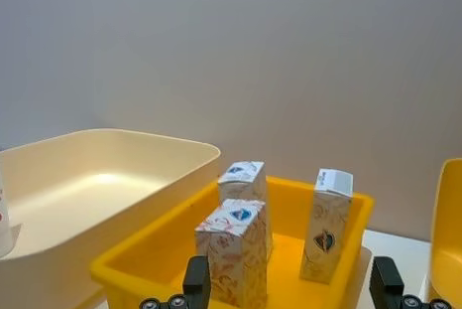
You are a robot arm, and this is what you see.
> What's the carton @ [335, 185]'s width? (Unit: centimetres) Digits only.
3.3
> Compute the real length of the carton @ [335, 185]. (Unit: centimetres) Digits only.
11.3
